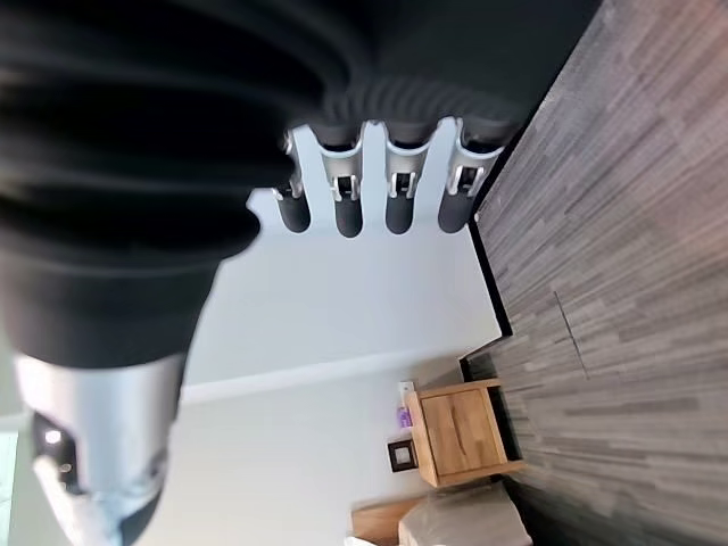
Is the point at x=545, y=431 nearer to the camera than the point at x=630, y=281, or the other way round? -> The point at x=630, y=281
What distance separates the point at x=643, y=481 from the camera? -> 0.923 m
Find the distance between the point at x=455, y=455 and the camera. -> 1.478 m
